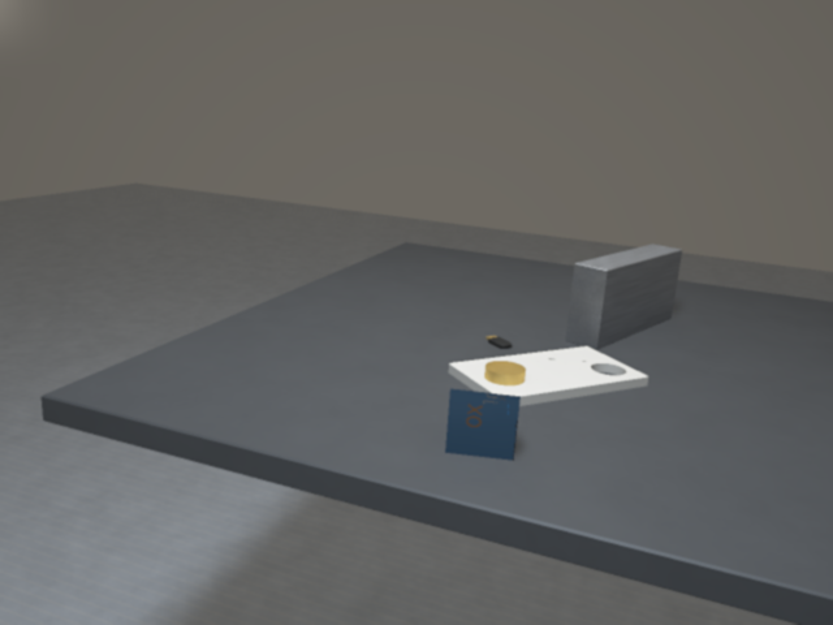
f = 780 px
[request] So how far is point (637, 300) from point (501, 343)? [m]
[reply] 0.221
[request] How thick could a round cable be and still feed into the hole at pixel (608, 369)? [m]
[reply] 0.043
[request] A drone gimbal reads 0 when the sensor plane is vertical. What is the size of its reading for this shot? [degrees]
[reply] 16
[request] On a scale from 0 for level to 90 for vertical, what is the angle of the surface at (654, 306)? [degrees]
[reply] 90
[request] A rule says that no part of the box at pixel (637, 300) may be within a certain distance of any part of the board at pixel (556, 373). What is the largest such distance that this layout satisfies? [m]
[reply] 0.028
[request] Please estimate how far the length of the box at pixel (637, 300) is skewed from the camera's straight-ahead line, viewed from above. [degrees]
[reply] 40
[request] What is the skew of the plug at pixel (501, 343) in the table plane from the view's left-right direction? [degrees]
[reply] 60
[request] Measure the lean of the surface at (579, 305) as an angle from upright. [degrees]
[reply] 0
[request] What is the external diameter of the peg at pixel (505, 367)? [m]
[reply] 0.046
